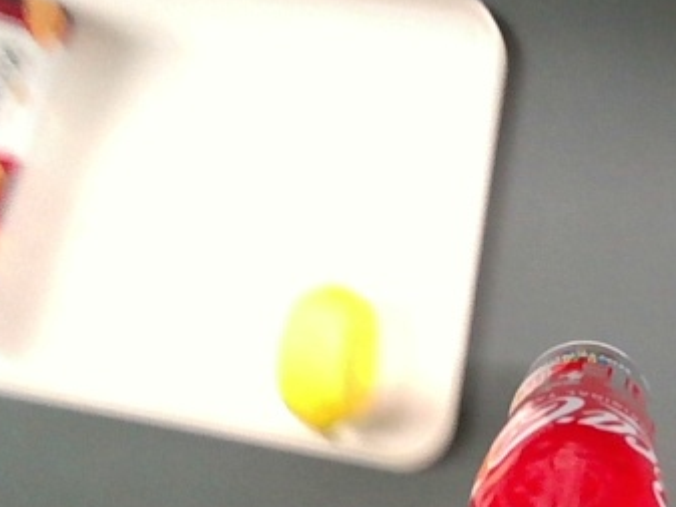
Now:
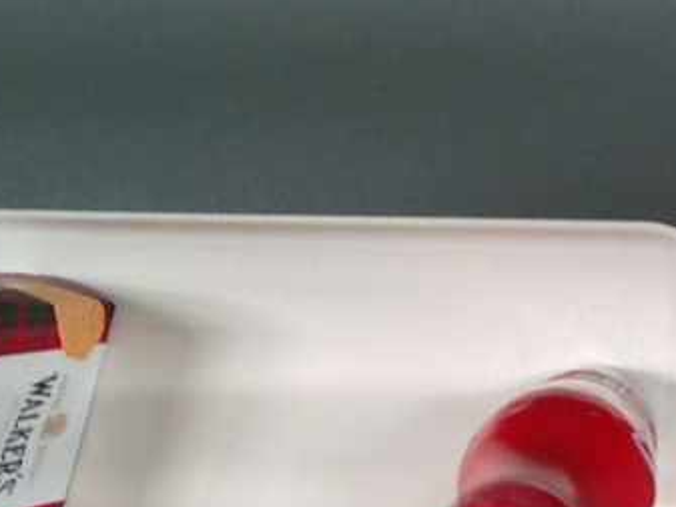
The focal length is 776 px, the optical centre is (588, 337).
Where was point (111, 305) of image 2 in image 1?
[70, 15]
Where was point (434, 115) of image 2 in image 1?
out of view
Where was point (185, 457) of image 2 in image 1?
[115, 139]
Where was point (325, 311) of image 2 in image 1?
[226, 39]
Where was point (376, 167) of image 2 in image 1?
out of view
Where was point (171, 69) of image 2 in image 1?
out of view
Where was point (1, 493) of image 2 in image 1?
out of view
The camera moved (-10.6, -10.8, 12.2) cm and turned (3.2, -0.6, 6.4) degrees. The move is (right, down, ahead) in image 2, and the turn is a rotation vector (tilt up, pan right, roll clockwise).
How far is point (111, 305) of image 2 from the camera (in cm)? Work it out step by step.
In image 1: (70, 15)
Lens distortion: too large to triangulate
Depth ≈ 31.7 cm
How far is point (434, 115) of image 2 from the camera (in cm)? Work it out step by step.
In image 1: out of view, so can't triangulate
Depth ≈ 30.8 cm
